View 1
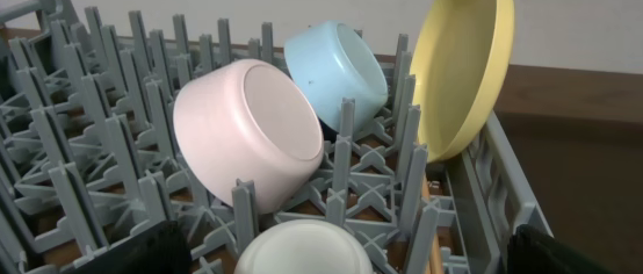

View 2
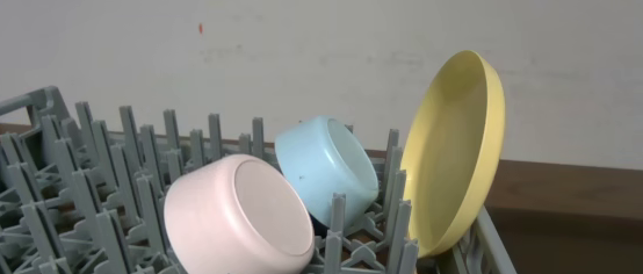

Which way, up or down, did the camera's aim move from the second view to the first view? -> down
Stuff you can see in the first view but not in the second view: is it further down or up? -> down
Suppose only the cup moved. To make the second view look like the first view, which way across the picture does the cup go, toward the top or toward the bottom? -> toward the top
